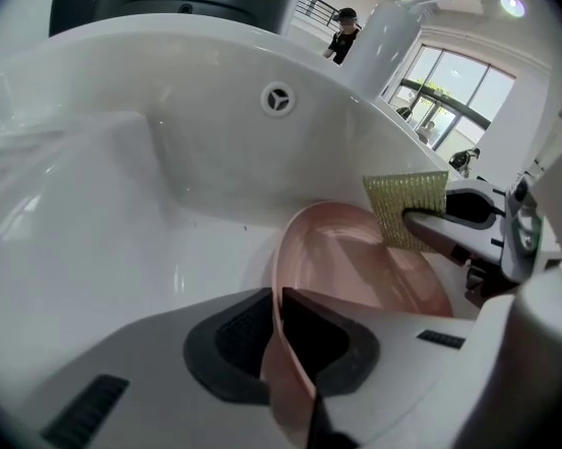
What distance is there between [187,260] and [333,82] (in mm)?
191

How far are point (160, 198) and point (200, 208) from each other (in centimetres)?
3.8

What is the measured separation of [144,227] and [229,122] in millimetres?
99

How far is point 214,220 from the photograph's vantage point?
13.8 centimetres

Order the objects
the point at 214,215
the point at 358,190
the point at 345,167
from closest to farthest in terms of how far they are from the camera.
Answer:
the point at 214,215
the point at 345,167
the point at 358,190

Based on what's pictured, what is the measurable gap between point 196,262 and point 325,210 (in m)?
0.151

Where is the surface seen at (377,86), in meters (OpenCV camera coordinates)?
(0.101, -0.139, 0.108)

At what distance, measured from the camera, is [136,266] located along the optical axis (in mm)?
73

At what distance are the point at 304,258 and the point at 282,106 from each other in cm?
14.3

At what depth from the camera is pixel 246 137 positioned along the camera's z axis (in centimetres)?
11.3

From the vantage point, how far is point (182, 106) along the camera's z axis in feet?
0.260

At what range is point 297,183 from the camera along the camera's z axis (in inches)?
6.35

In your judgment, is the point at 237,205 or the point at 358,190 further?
the point at 358,190

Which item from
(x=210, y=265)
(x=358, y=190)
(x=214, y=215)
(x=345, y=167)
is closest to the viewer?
(x=210, y=265)

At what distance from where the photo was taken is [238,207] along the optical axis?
0.150 m

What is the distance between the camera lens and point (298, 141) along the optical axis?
12.8cm

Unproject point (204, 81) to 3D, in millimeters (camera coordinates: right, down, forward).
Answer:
(-52, -98, 73)

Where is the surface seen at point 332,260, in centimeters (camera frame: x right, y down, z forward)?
(6.0, 4.2, 17.3)

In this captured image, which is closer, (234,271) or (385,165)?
(234,271)

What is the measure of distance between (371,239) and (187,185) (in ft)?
0.825

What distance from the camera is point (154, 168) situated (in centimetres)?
9.1

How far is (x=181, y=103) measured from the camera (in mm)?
78
